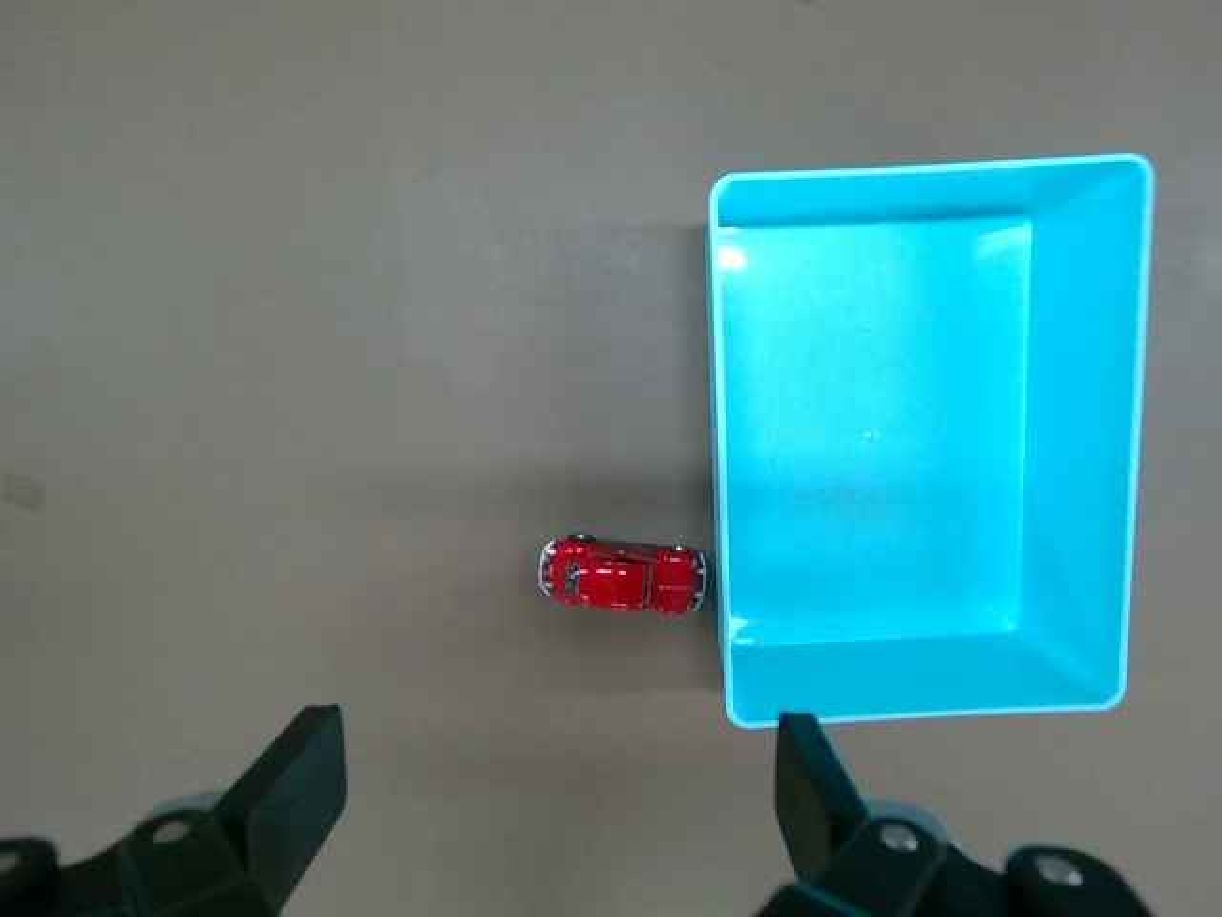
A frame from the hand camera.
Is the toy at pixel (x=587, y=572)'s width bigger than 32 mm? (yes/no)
yes
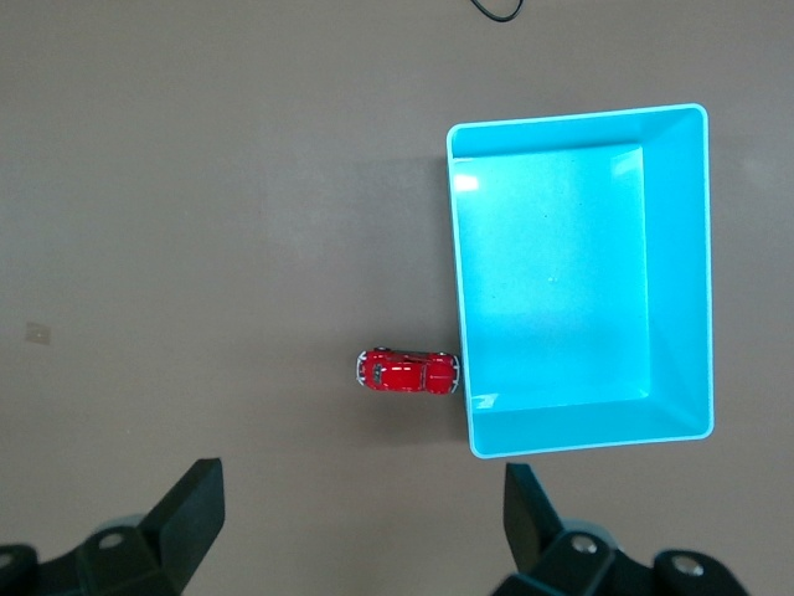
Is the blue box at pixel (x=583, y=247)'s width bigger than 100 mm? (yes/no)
yes
